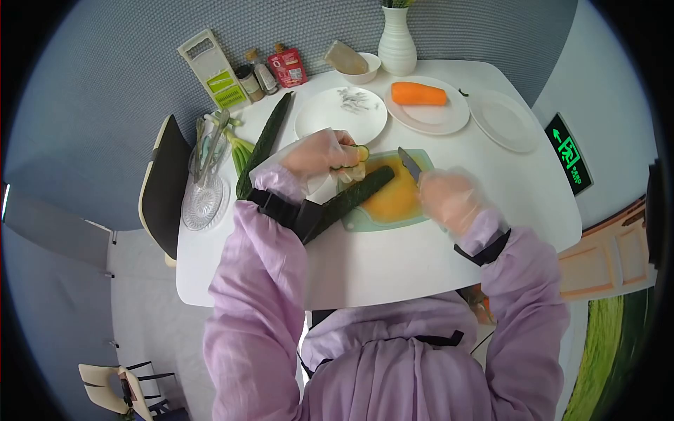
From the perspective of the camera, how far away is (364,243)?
13.88 inches

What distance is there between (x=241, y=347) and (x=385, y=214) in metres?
0.291

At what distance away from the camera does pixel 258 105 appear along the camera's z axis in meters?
0.549

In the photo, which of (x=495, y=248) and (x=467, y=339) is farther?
(x=467, y=339)

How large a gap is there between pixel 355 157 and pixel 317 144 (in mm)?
58

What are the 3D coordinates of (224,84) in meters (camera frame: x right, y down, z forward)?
(-0.315, -0.369, 0.479)

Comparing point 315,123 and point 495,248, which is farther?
point 315,123

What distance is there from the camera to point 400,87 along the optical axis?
39.3 cm

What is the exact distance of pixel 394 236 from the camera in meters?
0.348

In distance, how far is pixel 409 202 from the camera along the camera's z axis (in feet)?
1.169

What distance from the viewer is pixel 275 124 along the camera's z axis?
46.5 centimetres

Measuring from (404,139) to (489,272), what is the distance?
0.978 ft

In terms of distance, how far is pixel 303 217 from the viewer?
0.289m

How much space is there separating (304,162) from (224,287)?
0.186 m

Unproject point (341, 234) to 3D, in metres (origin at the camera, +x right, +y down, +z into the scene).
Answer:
(0.012, 0.036, 0.366)

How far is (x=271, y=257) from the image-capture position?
23.6 cm

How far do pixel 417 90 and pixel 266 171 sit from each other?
14.18 inches

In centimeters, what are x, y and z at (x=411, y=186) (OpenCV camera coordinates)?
(13.6, -4.8, 36.4)

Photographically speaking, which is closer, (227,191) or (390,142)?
(390,142)

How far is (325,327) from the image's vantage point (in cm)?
47.0

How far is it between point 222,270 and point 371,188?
25.3 centimetres
